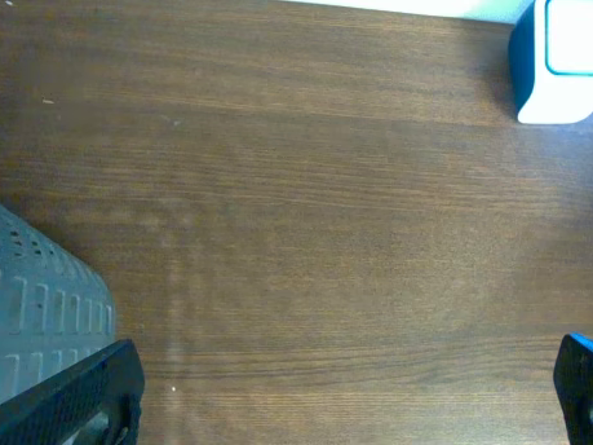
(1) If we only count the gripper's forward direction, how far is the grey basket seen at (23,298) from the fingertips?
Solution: 0.092 m
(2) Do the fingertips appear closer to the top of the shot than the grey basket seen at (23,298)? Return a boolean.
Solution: false
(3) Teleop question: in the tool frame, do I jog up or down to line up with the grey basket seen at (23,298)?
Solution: down
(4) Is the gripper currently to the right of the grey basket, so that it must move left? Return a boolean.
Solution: true
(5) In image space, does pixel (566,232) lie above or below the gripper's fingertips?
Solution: above
